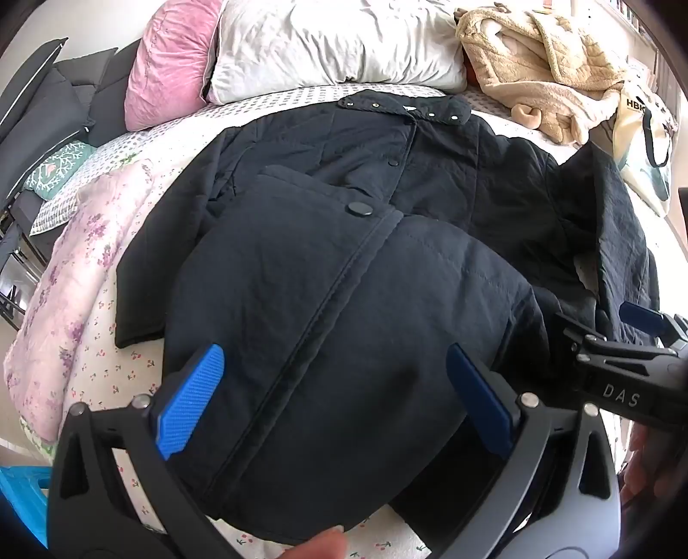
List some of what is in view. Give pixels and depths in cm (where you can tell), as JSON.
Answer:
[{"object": "large black padded coat", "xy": [344, 241], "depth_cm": 12.5}, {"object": "beige fleece robe", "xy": [538, 64]}, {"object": "tote bag", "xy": [640, 142]}, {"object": "white pillow", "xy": [335, 43]}, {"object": "floral quilt", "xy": [73, 275]}]

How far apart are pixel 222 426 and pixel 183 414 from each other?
0.096 ft

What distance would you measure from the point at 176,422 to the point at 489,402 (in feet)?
0.33

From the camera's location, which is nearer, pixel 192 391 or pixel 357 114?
pixel 192 391

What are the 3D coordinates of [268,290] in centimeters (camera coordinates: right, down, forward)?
(-3.0, 0.7, 11.7)

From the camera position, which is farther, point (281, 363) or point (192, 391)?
point (281, 363)

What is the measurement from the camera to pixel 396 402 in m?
0.10

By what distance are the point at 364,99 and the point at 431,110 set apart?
0.396 ft

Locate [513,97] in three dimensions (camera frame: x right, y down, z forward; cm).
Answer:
(40.9, -41.0, 40.2)

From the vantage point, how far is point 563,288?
0.658 ft

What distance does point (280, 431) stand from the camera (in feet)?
0.31

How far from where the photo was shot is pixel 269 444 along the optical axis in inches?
3.56

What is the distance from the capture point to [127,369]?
219 mm

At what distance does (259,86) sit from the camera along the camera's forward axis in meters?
0.60

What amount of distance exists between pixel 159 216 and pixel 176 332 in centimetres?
29.3

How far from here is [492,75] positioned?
452 mm

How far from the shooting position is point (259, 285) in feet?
0.39

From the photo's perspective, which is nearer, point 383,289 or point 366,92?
point 383,289
